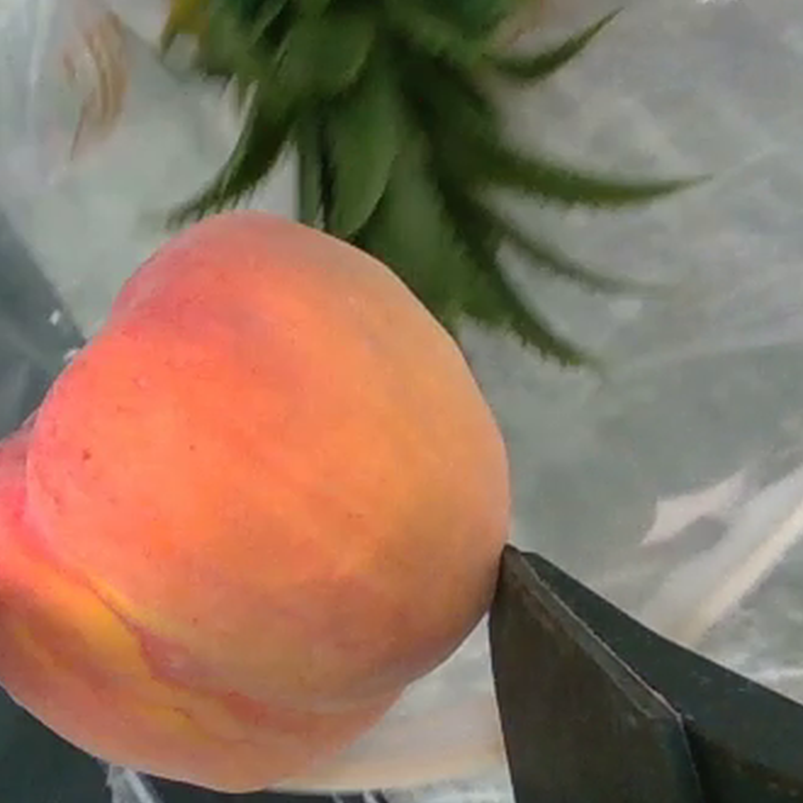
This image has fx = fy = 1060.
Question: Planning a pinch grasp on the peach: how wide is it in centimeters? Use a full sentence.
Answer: A gripper closing on the peach needs an opening of about 5.9 cm.

